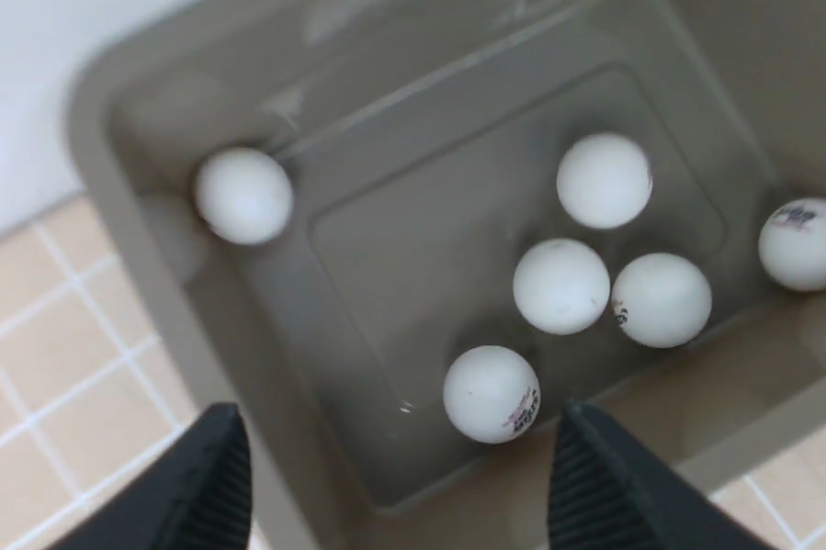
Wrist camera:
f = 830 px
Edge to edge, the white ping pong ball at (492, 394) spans 39 millimetres.
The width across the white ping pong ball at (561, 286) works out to 39 millimetres.
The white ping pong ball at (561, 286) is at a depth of 335 millimetres.
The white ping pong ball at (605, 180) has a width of 39 millimetres.
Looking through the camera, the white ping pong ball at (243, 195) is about 335 millimetres away.
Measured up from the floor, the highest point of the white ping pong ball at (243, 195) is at 42 millimetres.
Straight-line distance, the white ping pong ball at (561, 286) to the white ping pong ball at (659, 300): 45 millimetres.
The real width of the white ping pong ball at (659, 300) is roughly 40 millimetres.
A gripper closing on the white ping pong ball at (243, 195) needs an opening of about 39 millimetres.
